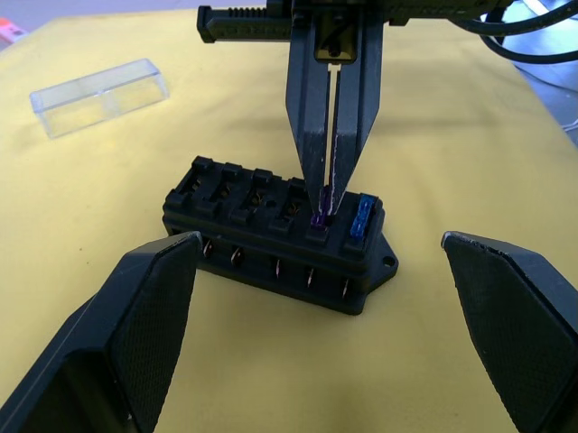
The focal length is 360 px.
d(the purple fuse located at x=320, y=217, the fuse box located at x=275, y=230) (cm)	1.8
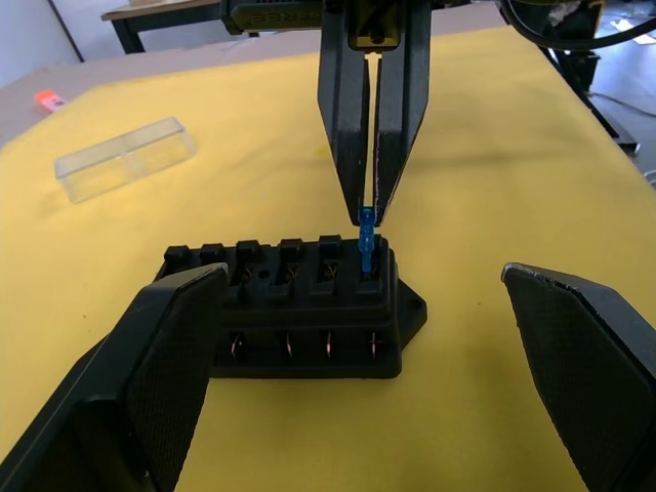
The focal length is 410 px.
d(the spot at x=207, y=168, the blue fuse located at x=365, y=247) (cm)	18.3
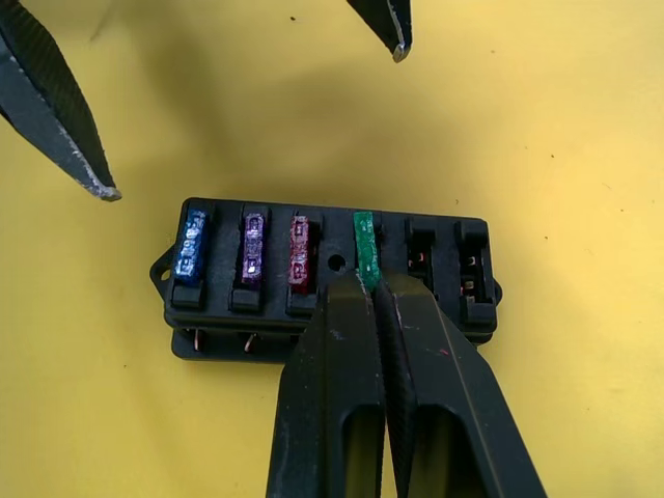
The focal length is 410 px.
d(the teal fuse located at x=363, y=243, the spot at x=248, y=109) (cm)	8.2
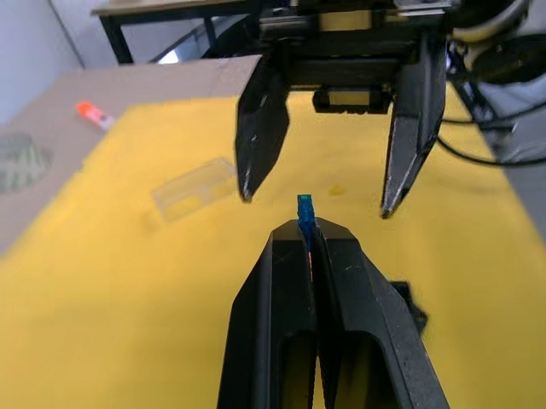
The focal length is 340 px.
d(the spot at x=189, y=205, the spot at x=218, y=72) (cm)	40.2
